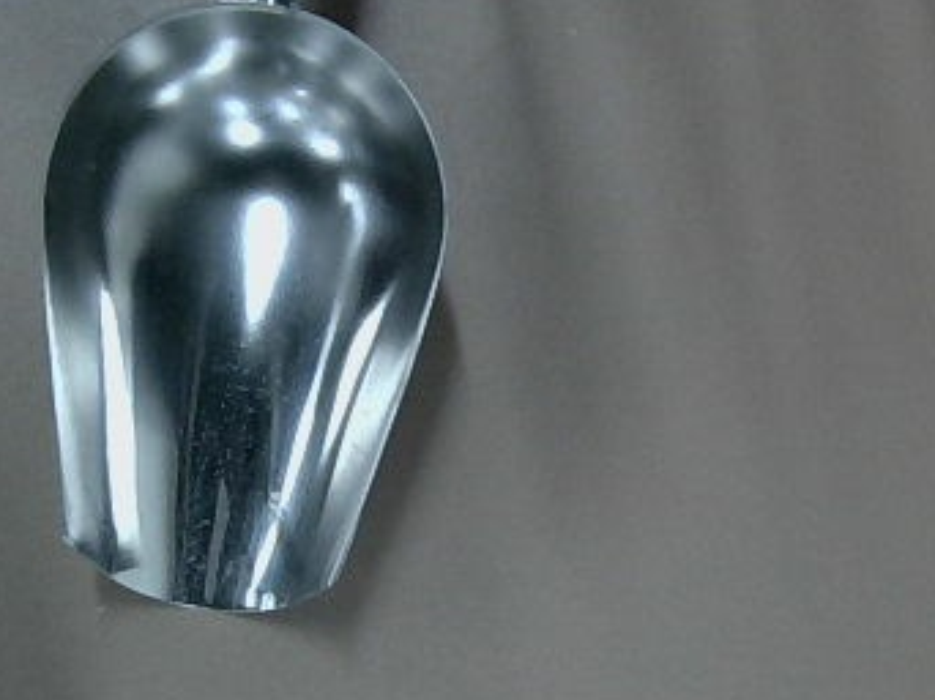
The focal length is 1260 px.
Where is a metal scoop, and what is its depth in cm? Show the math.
Position in the image: (244, 176)
Opposite edges: (47, 246), (441, 246)
Apparent size = 441 − 47 = 394 px
Physical size ≈ 9.3 cm
Depth = focal length × physical size ÷ apparent size = 1260 × 9.3 ÷ 394 = 29.7 cm
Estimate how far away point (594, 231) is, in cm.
34.6
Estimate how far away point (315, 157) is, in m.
0.303
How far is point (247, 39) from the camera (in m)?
0.295
